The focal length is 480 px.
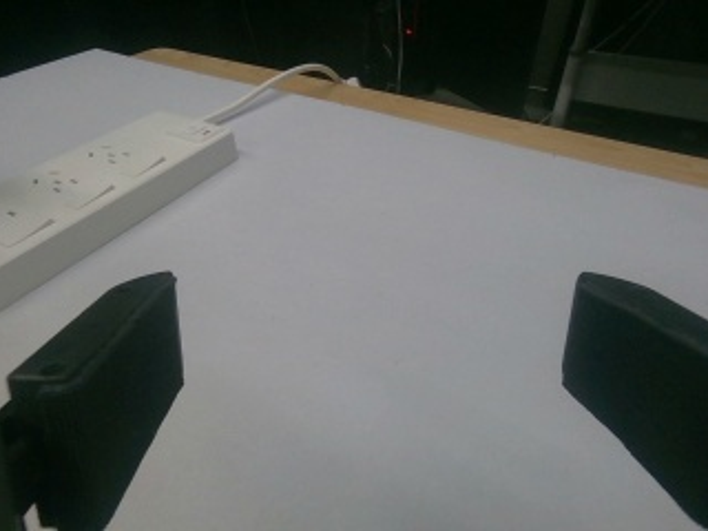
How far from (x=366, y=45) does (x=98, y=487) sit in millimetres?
1798

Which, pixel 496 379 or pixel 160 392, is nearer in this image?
pixel 160 392

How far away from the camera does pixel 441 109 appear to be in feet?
1.609

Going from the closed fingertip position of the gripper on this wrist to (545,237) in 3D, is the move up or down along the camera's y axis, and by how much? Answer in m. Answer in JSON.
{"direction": "up", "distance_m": 0.023}

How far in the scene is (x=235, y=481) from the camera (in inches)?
7.07

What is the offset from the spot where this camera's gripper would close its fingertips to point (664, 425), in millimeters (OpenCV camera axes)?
(48, 19, -34)

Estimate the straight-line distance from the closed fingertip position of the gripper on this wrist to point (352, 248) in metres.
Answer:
0.180

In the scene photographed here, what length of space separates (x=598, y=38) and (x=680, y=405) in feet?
6.342

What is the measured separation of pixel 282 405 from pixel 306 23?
1.722 m

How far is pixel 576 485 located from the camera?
0.183 meters

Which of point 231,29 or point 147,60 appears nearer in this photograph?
point 147,60

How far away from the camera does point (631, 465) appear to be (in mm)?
190

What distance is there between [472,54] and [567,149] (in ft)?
5.877

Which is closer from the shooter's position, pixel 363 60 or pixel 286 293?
pixel 286 293

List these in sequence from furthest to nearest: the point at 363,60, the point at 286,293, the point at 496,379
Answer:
the point at 363,60, the point at 286,293, the point at 496,379

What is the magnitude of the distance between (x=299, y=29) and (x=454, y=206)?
1.589 meters

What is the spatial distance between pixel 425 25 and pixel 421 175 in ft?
6.616

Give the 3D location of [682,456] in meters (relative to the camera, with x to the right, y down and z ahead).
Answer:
(0.049, 0.029, 0.076)

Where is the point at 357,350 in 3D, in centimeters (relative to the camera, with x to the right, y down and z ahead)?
(0.1, 4.1, 23.1)

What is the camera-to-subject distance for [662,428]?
0.079 m

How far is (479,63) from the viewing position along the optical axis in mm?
2000

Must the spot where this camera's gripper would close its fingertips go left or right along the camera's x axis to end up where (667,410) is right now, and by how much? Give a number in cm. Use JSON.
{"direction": "right", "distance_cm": 4.8}

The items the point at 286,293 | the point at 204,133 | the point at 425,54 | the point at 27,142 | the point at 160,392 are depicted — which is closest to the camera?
the point at 160,392

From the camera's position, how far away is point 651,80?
4.943 ft

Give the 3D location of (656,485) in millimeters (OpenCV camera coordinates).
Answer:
(111, 81, 184)

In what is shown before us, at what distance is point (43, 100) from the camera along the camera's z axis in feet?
1.572

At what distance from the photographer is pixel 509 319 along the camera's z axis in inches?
9.81
